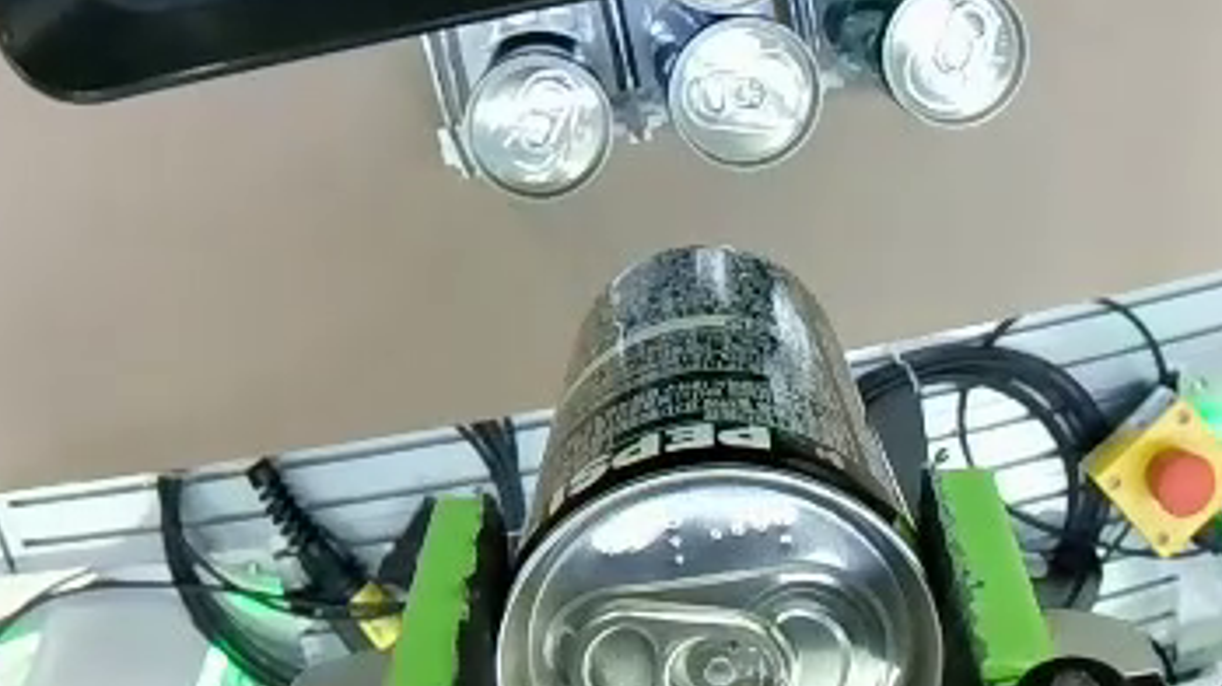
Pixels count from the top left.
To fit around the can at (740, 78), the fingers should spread 5.1 cm.
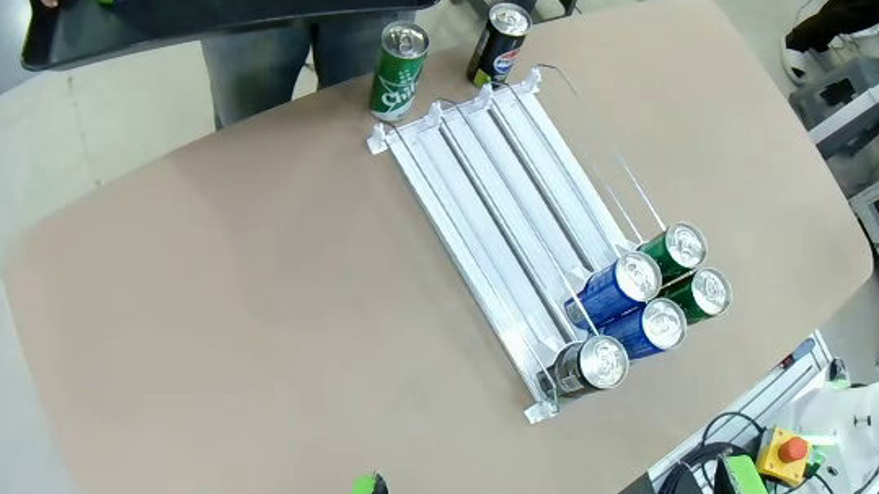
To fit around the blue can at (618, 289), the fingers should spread 4.8 cm.
